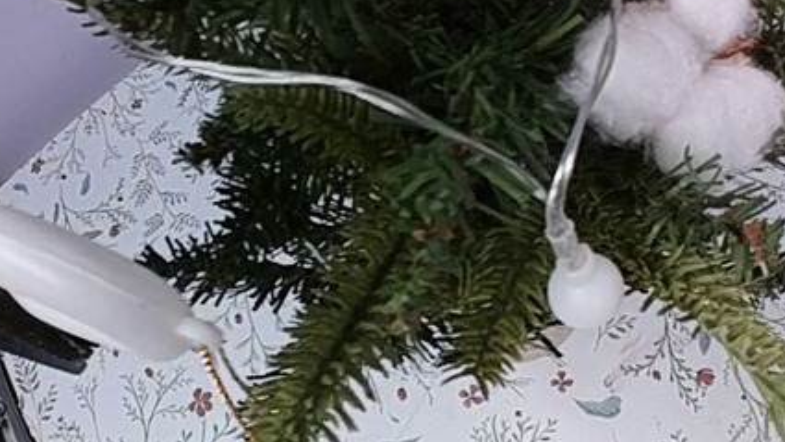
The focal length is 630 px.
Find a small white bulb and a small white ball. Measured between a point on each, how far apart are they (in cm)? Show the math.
Small white bulb: pixel (586, 294), depth ≈ 11.3 cm
Small white ball: pixel (734, 113), depth ≈ 12.2 cm
Offset in the image plane ≈ 5.5 cm
Depth offset = 12.2 - 11.3 = 0.9 cm
Distance = √(offset in the image plane² + depth offset²) = √(5.5² + 0.9²) = 5.6 cm
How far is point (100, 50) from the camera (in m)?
0.65
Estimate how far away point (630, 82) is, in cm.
11.9
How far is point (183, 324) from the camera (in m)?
0.08
